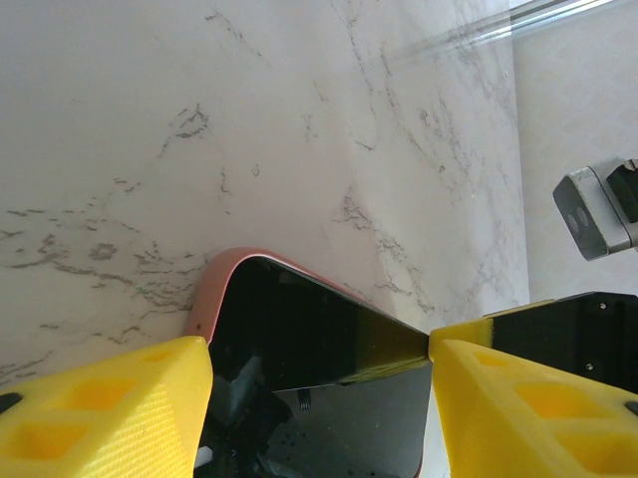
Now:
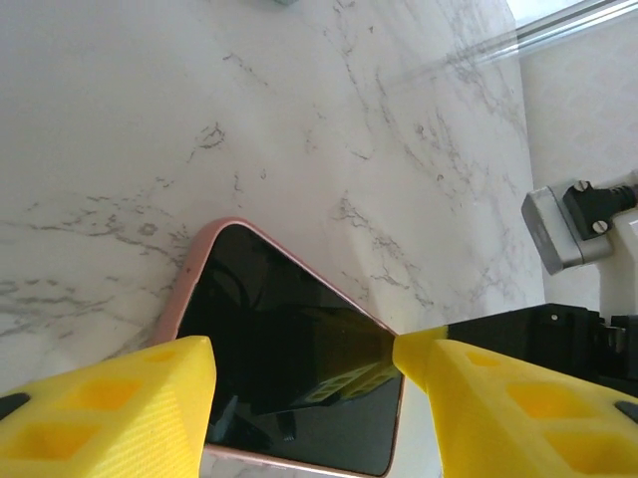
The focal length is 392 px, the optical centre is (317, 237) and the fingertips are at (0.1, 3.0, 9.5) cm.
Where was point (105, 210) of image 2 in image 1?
[37, 229]
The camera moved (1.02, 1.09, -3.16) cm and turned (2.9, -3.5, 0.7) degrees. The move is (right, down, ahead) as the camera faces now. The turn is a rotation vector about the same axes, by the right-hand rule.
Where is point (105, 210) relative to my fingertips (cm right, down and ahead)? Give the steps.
Same point in image 1: (37, 229)
Lens distortion: small
Corrected for the turn = (37, 229) rotated by (-2.9, 3.5, -0.7) degrees = (72, 252)
Parallax in y = 252 - 210 = 42 px
Pixels from centre = 252 - 237 = 15 px
Depth = (focal length * move down - pixels from centre * move ahead) / parallax = (392 * 1.09 - 15 * (-3.16)) / 42 = (427.28 - (-47.4)) / 42 = 474.68 / 42 = 11.3 cm
Right of the camera = (x - centre x) * depth / focal length = (105 - 317) * 11.3 / 392 = -6.1 cm
Down from the camera = (y - centre y) * depth / focal length = (210 - 237) * 11.3 / 392 = -0.8 cm
Offset = (right, down, depth) - fingertips = (-6.1, -0.8, 11.3) - (0.1, 3.0, 9.5) = (-6.2, -3.8, 1.8) cm
Between the fingers? no
